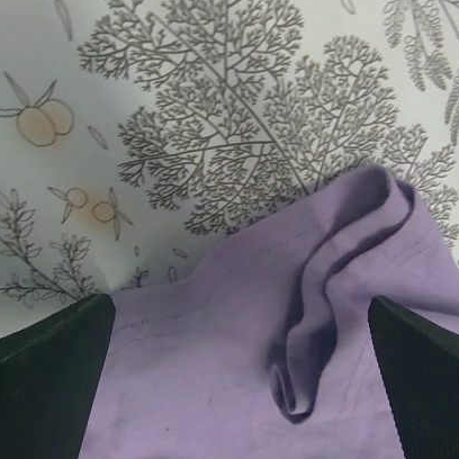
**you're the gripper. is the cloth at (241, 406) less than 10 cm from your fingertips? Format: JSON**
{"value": true}

